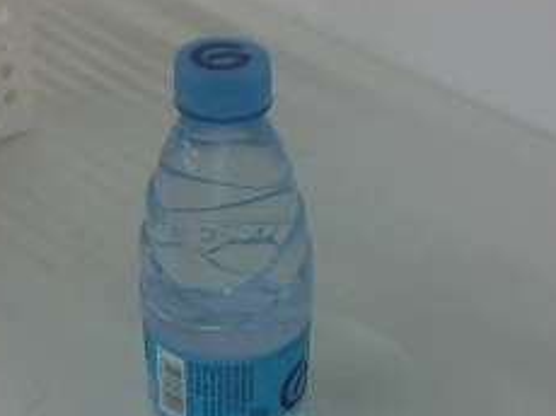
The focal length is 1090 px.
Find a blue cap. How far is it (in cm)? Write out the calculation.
Location: (221, 64)
Opposite edges: (175, 81), (269, 81)
Size in pixels = 269 - 175 = 94 px
Physical size: about 2.9 cm
Depth = focal length * physical size / size in pixels = 1090 * 2.9 / 94 = 33.6 cm
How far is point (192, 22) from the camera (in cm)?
74.6
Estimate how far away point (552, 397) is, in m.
0.484
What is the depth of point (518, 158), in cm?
62.9
